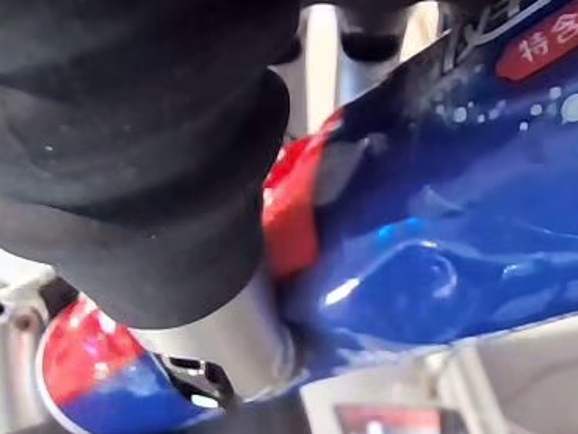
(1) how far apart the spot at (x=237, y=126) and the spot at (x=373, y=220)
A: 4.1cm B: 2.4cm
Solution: A
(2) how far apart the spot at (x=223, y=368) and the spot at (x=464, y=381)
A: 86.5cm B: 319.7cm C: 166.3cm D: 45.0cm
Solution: A
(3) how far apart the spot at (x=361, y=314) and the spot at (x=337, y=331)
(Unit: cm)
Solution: 0.8cm.
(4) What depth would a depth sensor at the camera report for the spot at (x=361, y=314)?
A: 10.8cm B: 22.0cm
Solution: A
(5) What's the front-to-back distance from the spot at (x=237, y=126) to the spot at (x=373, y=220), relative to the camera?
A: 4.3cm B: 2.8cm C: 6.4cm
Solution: B
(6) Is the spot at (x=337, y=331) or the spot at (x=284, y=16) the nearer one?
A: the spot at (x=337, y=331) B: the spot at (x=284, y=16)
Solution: B
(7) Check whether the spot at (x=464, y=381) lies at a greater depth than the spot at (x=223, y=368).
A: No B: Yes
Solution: B
